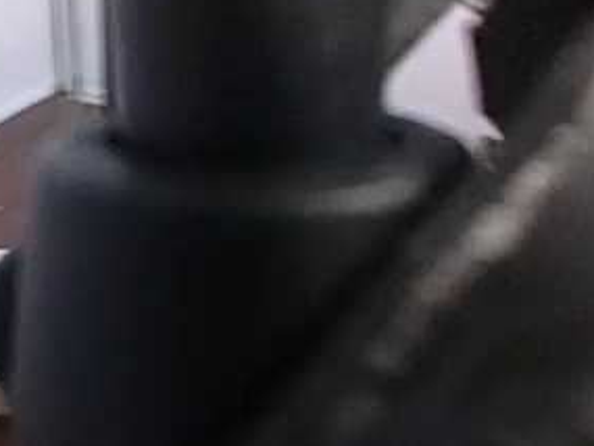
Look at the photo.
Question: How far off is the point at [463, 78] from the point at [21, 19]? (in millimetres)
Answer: Roughly 489mm.

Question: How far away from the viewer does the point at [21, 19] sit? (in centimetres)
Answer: Close to 74.6cm.

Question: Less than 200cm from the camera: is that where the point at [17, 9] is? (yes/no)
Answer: Yes

